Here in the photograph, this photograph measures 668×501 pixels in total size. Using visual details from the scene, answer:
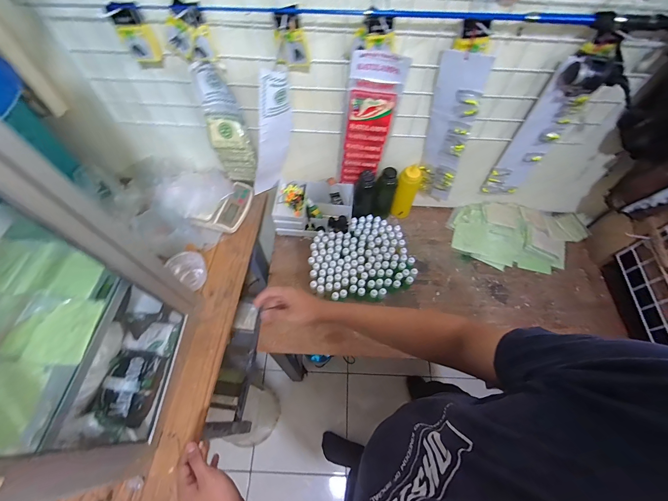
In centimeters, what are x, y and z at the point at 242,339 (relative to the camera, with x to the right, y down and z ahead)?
(-34.4, 33.7, 114.8)

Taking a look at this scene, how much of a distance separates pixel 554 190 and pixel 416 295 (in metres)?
0.53

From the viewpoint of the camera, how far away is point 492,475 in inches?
8.80

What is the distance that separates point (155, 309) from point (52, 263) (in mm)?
195

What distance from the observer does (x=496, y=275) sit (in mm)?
888

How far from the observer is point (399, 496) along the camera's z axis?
29.7cm

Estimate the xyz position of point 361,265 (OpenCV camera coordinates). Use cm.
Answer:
(7.7, 4.1, 85.6)

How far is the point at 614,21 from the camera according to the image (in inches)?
19.98

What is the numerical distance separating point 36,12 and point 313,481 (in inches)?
61.12

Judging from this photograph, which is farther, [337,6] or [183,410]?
[183,410]

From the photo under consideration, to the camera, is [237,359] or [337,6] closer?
[337,6]

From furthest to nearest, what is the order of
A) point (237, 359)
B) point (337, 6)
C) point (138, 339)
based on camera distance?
point (237, 359) > point (138, 339) > point (337, 6)

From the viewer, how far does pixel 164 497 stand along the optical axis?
22.40 inches

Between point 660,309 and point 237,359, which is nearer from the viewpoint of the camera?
point 660,309

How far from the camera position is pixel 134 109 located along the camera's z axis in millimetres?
734

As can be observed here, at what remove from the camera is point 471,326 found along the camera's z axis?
1.441 feet

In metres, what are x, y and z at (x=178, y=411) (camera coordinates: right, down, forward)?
(-0.327, 0.339, 0.638)

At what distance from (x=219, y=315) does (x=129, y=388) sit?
0.726 feet

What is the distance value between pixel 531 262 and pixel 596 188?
0.846 ft

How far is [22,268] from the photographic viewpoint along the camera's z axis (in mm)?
491

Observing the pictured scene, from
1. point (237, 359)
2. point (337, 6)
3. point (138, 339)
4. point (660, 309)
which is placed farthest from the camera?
point (237, 359)

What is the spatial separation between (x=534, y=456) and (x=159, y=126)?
0.94 metres

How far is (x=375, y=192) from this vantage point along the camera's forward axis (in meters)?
0.87
